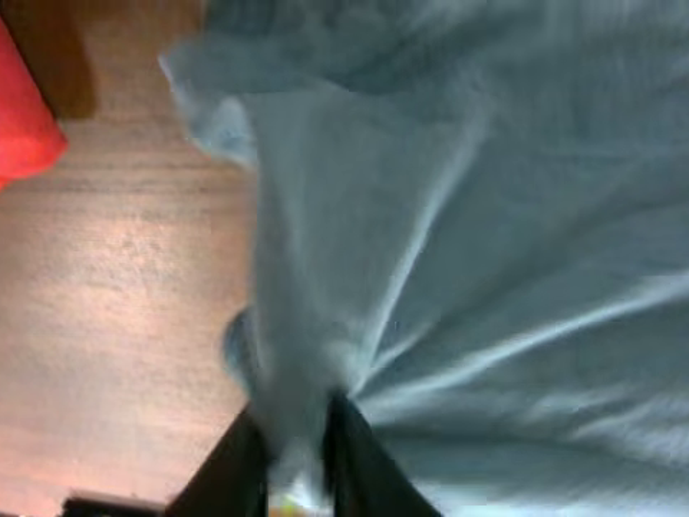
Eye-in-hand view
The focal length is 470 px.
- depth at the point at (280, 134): 15.7 centimeters.
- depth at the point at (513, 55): 14.4 centimeters.
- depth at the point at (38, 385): 28.9 centimeters.
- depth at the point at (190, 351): 25.1 centimeters.
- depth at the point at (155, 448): 32.2 centimeters.
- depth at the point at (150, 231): 20.3 centimeters.
